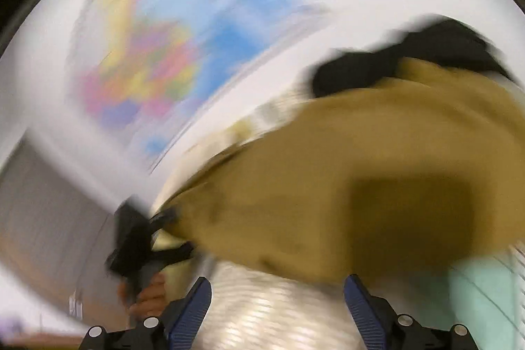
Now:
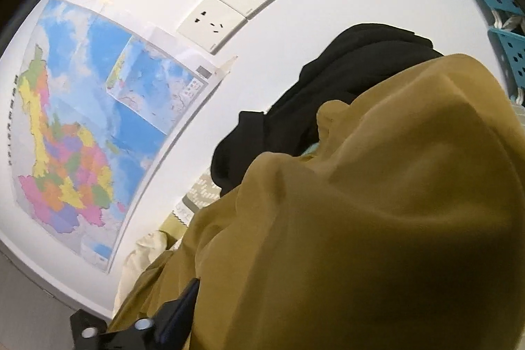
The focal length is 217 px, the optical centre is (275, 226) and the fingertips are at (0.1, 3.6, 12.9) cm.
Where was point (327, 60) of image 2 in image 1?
[425, 34]
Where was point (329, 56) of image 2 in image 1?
[427, 33]
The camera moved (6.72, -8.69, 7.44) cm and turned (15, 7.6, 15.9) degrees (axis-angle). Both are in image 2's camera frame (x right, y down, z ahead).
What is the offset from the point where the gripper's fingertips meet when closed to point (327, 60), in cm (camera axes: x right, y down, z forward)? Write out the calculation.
Match in image 1: (425, 34)
Lens distortion: too large to triangulate
Depth ≈ 19.6 cm
Right of the camera ≈ 6.2 cm
Down from the camera ≈ -19.7 cm
From the fingertips = (right, down, depth) - fingertips = (6.2, -19.7, 19.6) - (0.1, 3.6, 12.9) = (6.1, -23.3, 6.7) cm
Between the fingers? no
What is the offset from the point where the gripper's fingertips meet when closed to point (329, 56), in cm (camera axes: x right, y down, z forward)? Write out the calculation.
Match in image 1: (427, 33)
Lens distortion: too large to triangulate
Depth ≈ 19.4 cm
Right of the camera ≈ 6.5 cm
Down from the camera ≈ -20.4 cm
From the fingertips = (right, down, depth) - fingertips = (6.5, -20.4, 19.4) - (0.1, 3.6, 12.9) = (6.4, -24.0, 6.5) cm
Between the fingers? no
